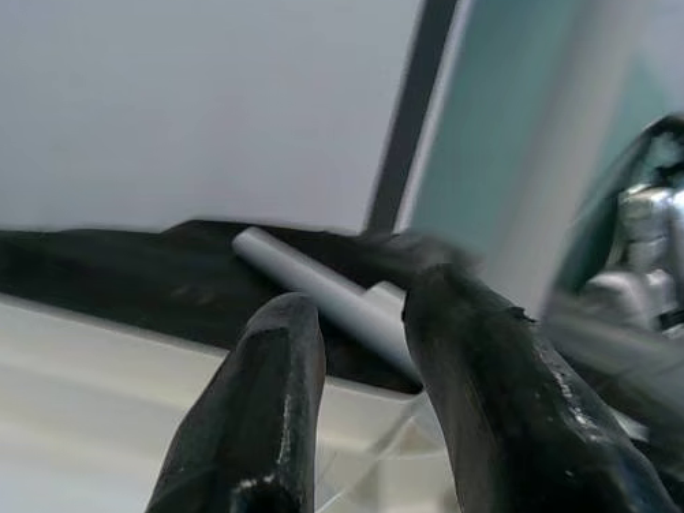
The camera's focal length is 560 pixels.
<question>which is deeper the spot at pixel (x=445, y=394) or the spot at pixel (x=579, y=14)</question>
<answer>spot at pixel (x=579, y=14)</answer>
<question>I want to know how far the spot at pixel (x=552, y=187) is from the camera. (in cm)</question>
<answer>24.9</answer>
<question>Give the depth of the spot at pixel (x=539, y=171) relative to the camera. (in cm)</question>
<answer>25.0</answer>
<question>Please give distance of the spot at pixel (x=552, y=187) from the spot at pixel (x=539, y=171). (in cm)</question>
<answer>0.9</answer>
